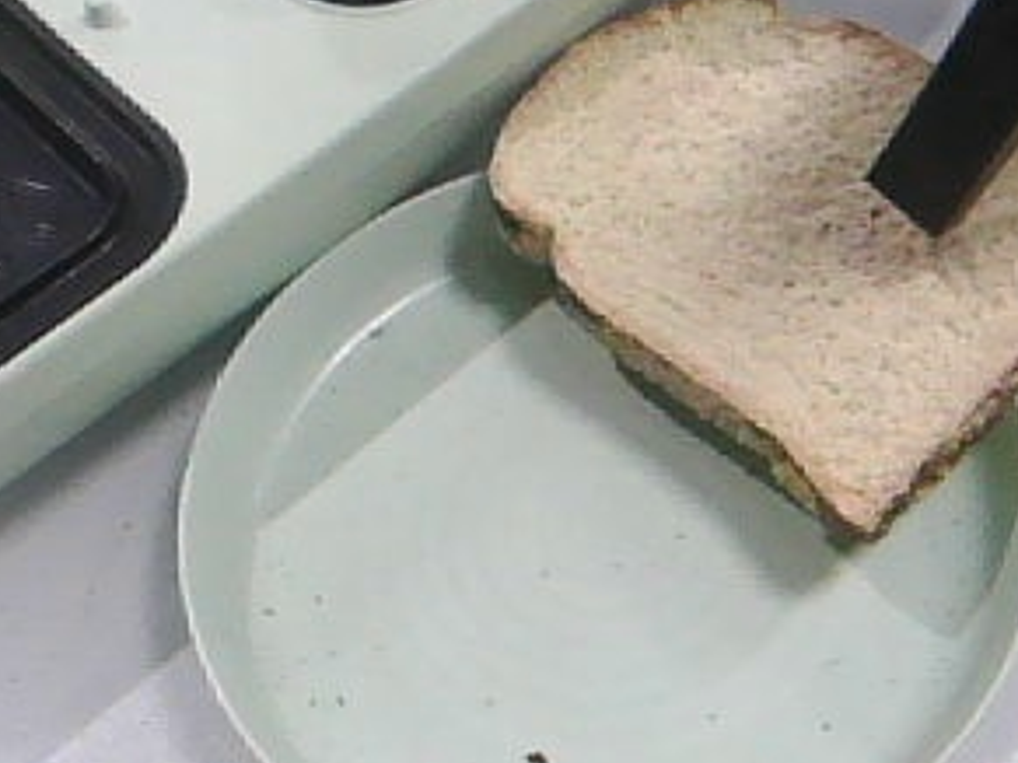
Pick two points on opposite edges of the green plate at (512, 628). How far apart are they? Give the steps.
Physical size ≈ 17.5 cm
Opposite edges: (204, 422), (949, 744)
Size in pixels = √((949 - 204)² + (744 - 422)²) = 812 px
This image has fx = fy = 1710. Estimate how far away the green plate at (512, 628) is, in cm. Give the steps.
Distance from the camera = focal length · physical size / size in pixels = 1710 · 17.5 / 812 = 36.9 cm
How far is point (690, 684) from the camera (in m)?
0.362
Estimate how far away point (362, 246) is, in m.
0.403
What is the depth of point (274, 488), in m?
0.390
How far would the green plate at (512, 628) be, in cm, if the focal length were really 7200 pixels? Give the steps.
Distance from the camera = focal length · physical size / size in pixels = 7200 · 17.5 / 812 = 155.2 cm
